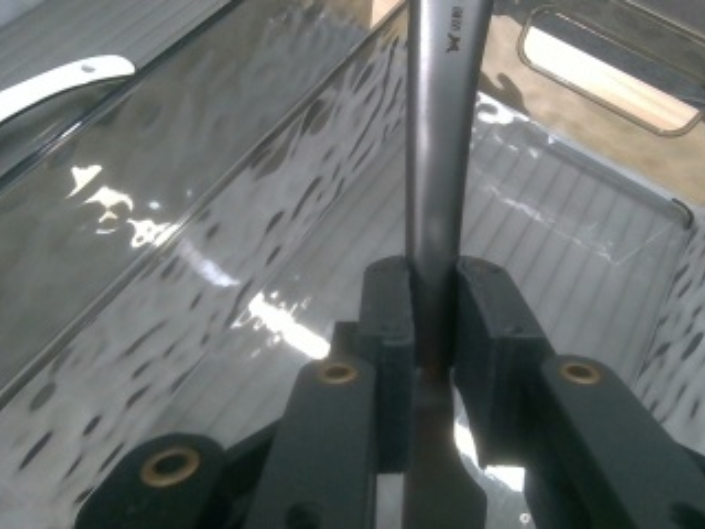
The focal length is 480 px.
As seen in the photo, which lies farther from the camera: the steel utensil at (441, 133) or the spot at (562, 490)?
steel utensil at (441, 133)

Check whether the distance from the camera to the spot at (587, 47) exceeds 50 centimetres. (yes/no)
No.

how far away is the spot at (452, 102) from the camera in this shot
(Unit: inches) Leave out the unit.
3.2

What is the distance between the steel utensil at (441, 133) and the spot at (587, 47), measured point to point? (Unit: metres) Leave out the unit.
0.168

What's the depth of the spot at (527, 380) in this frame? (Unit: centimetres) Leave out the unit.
7.1

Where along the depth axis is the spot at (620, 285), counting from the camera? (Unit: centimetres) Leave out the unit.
21.0

